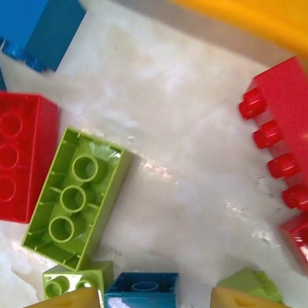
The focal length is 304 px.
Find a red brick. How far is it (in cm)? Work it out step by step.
Pixel: (11, 154)
Opposite edges: (9, 221), (22, 93)
Size in the image = sqrt((22 - 9)**2 + (221 - 93)**2) = 129 px
Actual size ~ 6.4 cm
Distance from the camera = focal length * actual size / size in the image = 304 * 6.4 / 129 = 15.1 cm
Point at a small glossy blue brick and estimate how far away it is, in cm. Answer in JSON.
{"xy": [142, 304], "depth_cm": 13.1}
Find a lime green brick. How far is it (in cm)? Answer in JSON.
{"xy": [74, 196], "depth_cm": 15.6}
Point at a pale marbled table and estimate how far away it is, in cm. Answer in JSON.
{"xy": [184, 162], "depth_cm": 16.0}
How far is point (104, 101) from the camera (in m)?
0.166
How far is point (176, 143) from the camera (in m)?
0.160
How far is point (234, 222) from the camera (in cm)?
15.6
